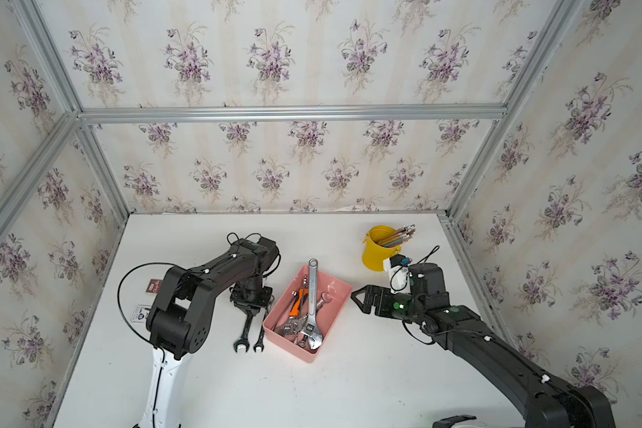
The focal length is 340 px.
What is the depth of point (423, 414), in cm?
81.4
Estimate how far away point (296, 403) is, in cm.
83.1
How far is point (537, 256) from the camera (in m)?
0.90
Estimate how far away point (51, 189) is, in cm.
88.2
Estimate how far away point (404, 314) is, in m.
0.74
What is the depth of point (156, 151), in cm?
107.4
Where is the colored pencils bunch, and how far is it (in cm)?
(400, 236), 96.3 cm
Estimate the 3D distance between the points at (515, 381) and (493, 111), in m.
0.79
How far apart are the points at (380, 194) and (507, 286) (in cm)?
48.4
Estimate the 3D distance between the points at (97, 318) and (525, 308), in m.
1.19
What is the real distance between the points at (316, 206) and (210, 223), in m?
0.40
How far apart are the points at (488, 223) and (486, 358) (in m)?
0.69
